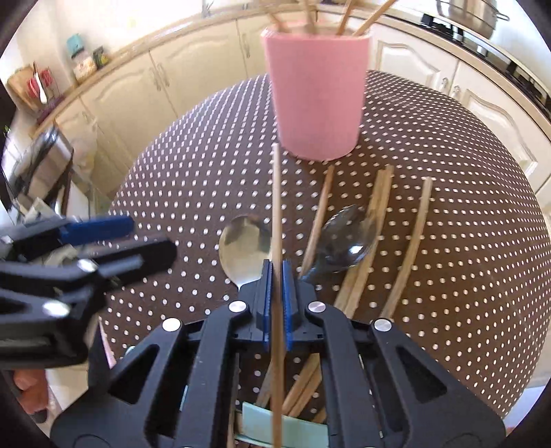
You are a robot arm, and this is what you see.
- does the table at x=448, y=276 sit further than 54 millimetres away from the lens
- Yep.
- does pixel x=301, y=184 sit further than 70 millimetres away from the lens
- Yep.
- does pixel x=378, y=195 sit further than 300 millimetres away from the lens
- Nope.
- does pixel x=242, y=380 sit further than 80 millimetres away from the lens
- Yep.
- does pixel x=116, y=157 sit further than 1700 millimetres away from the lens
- Nope.
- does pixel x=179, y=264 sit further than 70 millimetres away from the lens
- Yep.
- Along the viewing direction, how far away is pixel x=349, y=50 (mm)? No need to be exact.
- Approx. 98 millimetres.
